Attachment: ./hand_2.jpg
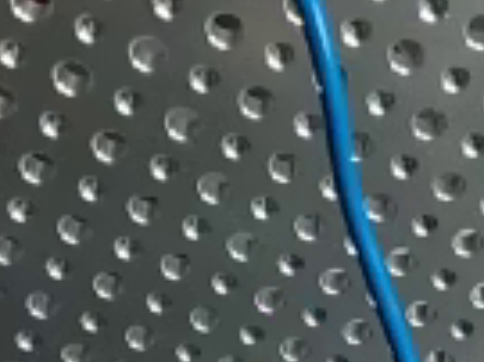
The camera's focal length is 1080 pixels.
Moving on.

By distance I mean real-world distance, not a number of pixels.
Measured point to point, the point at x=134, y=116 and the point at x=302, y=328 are 0.08 meters apart.
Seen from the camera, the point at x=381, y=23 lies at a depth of 0.27 meters.
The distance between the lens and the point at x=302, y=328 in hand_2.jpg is 0.32 meters.
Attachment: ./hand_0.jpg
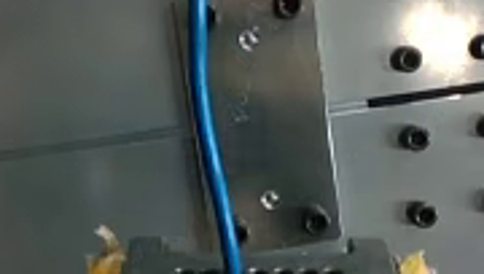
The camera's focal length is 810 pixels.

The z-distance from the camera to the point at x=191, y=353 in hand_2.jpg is 0.33 meters.
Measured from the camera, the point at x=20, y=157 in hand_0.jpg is 0.30 meters away.
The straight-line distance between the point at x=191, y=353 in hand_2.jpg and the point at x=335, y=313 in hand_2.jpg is 0.05 meters.
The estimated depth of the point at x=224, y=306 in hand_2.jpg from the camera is 0.32 meters.
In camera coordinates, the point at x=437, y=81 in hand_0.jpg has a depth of 0.31 meters.
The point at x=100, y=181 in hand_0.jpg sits 0.30 meters from the camera.
